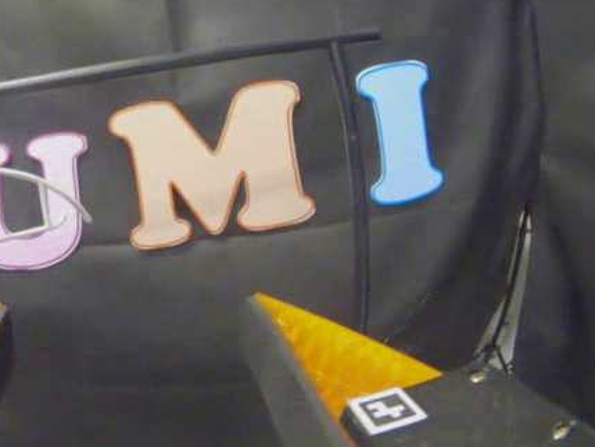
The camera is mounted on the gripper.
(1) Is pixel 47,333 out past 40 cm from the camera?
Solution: Yes.
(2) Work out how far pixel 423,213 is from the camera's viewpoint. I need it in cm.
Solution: 91.8
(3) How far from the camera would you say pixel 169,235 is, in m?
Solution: 0.814
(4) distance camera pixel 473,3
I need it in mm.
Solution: 889
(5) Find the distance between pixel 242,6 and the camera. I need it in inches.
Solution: 30.2
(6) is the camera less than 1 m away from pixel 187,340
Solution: Yes.
